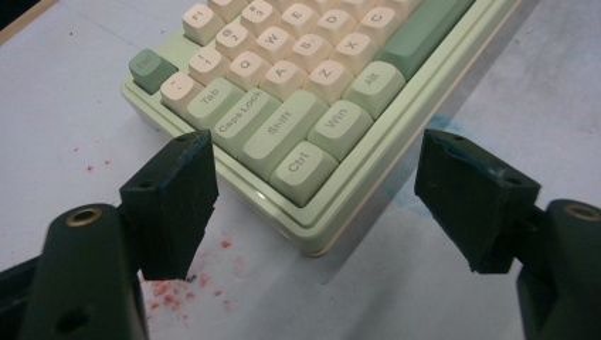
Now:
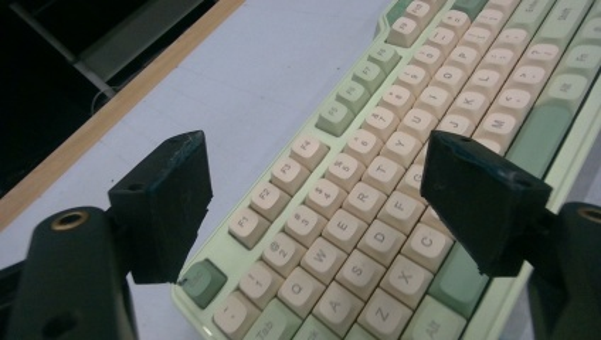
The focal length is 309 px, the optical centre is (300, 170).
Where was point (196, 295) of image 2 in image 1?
[144, 74]
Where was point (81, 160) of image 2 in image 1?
[39, 20]
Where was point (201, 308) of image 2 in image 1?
[149, 93]
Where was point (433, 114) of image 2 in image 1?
out of view
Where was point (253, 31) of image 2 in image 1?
out of view
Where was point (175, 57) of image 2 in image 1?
out of view
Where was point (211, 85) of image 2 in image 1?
out of view
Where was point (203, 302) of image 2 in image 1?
[151, 88]
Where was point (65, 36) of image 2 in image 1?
out of view
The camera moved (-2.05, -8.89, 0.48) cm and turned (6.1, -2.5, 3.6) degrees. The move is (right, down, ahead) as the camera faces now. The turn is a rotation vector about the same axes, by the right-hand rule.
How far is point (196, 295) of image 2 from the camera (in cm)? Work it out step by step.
Match in image 1: (144, 74)
Lens distortion: small
Corrected for the turn = (144, 74) rotated by (-6.1, 2.5, -3.6) degrees = (160, 120)
Parallax in y = 120 - 295 = -175 px
Pixels from centre = 120 - 170 = -50 px
Depth = (focal length * move down - pixels from centre * move ahead) / parallax = (309 * (-8.89) - (-50) * 0.48) / (-175) = (-2747.01 - (-24)) / (-175) = -2723.01 / (-175) = 15.6 cm
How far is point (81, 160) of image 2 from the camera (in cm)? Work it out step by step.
Match in image 1: (39, 20)
Lens distortion: small
Corrected for the turn = (39, 20) rotated by (-6.1, 2.5, -3.6) degrees = (64, 78)
Parallax in y = 78 - 160 = -82 px
Pixels from centre = 78 - 170 = -92 px
Depth = (focal length * move down - pixels from centre * move ahead) / parallax = (309 * (-8.89) - (-92) * 0.48) / (-82) = (-2747.01 - (-44.16)) / (-82) = -2702.85 / (-82) = 33.0 cm
